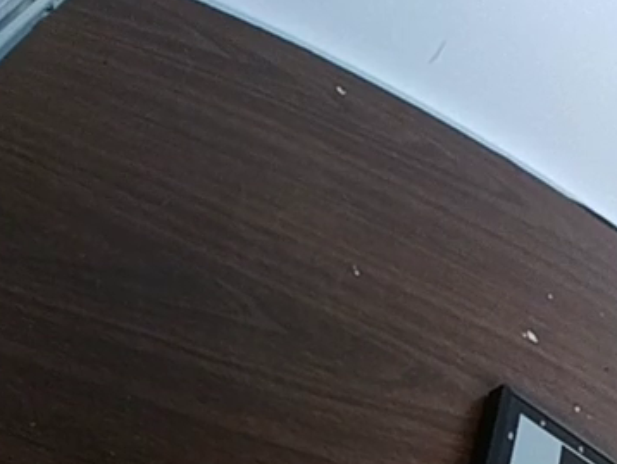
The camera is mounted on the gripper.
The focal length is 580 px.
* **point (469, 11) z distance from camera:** 41.6cm.
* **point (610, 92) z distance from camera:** 43.3cm.
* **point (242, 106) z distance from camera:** 35.5cm.
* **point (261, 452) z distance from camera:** 22.7cm.
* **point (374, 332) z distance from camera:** 29.1cm.
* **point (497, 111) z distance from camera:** 46.9cm.
